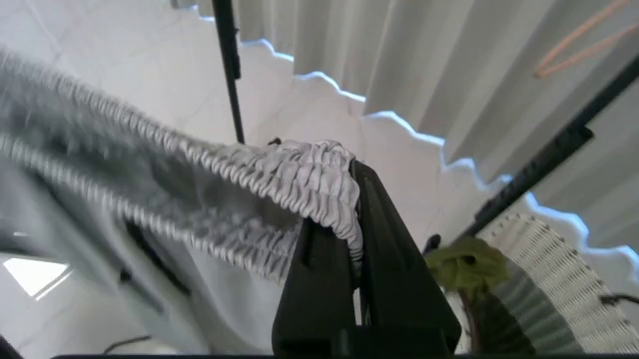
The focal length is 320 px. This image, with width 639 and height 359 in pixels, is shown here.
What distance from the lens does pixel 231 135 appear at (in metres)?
1.363

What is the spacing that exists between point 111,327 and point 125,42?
55.31 inches

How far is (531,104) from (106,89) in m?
1.715

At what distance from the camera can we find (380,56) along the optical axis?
1.263m

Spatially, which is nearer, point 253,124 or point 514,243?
point 514,243

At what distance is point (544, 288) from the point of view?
2.490ft

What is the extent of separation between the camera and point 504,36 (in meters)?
0.993

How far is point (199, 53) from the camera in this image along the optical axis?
5.409 ft

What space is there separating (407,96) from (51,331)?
145.9cm

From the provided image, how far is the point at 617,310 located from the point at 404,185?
0.761 m

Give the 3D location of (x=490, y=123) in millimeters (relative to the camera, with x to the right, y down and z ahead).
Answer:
(630, -207, 1156)

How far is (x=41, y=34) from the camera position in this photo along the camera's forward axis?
1598 millimetres

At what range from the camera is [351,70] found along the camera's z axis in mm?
1455

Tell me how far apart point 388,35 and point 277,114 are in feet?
1.877

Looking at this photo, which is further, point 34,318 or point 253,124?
point 253,124

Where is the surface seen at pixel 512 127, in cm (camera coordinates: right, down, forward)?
(69.2, -18.8, 112.5)

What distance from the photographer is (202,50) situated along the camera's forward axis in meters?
1.660

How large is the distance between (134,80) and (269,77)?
62.8 centimetres

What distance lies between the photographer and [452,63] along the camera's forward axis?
3.748 feet

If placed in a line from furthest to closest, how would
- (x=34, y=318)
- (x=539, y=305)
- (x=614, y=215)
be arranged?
(x=614, y=215) > (x=34, y=318) > (x=539, y=305)

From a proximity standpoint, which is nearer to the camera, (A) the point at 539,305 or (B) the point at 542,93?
(A) the point at 539,305

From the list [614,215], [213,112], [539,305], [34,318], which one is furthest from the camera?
[213,112]

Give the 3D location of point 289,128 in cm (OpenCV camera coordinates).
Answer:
(-12.0, -22.8, 141.5)
